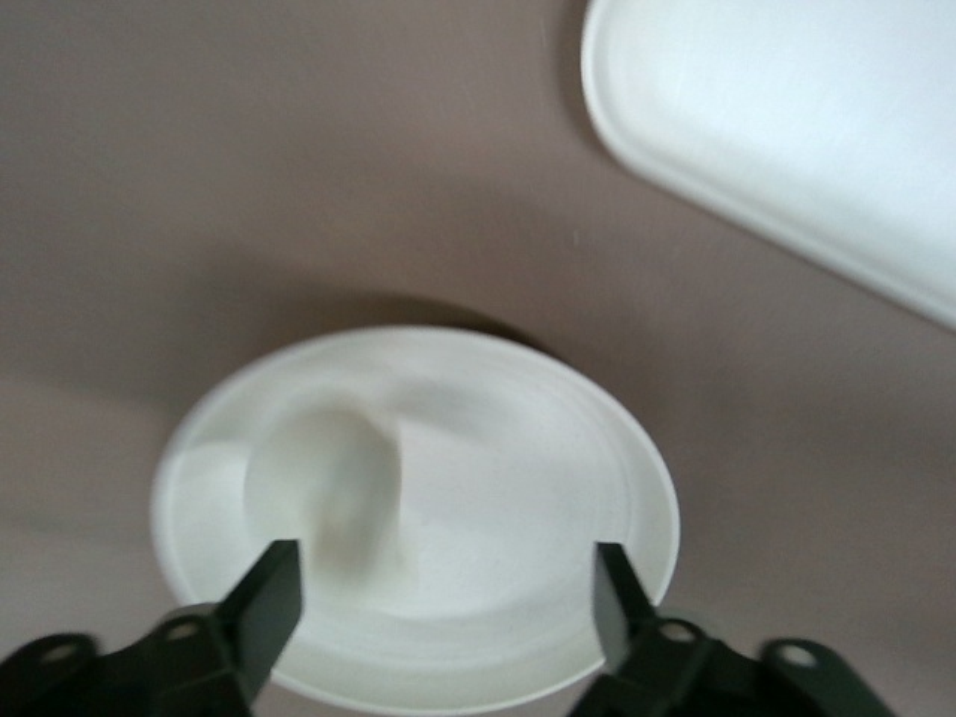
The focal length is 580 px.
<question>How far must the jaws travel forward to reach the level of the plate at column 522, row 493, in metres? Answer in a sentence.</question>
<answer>The plate at column 522, row 493 lies ahead of the gripper tips, along the gripper axis, by 0.067 metres.</answer>
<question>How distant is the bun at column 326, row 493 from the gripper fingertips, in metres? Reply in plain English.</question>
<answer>Straight-line range from the fingertips to the bun at column 326, row 493: 0.085 metres.</answer>
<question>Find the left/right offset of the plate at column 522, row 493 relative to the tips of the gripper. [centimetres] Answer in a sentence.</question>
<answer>The lateral shift required before the jaws line up with the plate at column 522, row 493 is 2.6 centimetres to the right.</answer>
